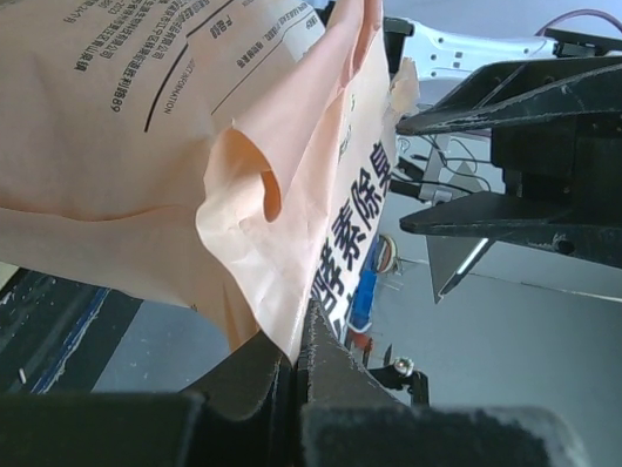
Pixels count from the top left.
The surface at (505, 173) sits twenty-eight centimetres from the camera.
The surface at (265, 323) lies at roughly ten centimetres from the camera.
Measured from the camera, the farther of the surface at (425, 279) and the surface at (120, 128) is the surface at (425, 279).
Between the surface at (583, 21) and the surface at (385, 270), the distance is two hundred fifty-nine centimetres.
